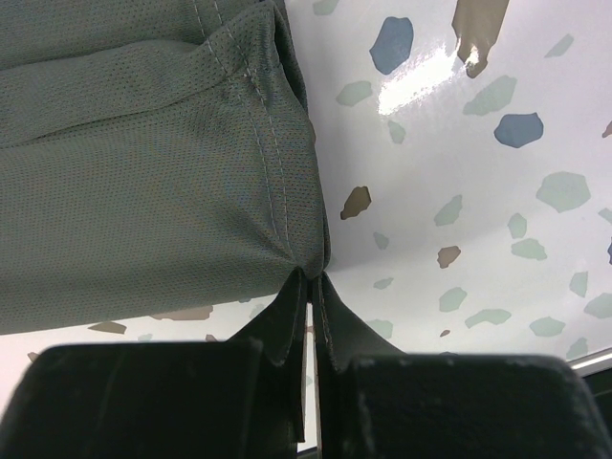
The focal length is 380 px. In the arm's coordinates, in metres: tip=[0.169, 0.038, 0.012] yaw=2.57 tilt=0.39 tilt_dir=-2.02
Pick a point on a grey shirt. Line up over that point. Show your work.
Grey shirt: pixel (144, 172)
Spot straight below the gripper: (311, 271)
Offset right in the picture ≈ -0.059 m
Offset up in the picture ≈ 0.043 m
Picture right, in the arm's axes = (cos(yaw), sin(yaw)) = (cos(2.57), sin(2.57)) = (-0.841, 0.541)
Picture up, in the arm's axes = (-sin(yaw), cos(yaw)) = (-0.541, -0.841)
Move = offset right × picture right + offset up × picture up = -0.059 × (-0.841, 0.541) + 0.043 × (-0.541, -0.841) = (0.026, -0.068) m
Goal = tip + move = (0.169, 0.038) + (0.026, -0.068) = (0.195, -0.030) m
Distance to move = √(0.026² + (-0.068)²) = 0.073 m
Lined up before moving (within 0.02 m)? 0.073 ≥ 0.02, so no
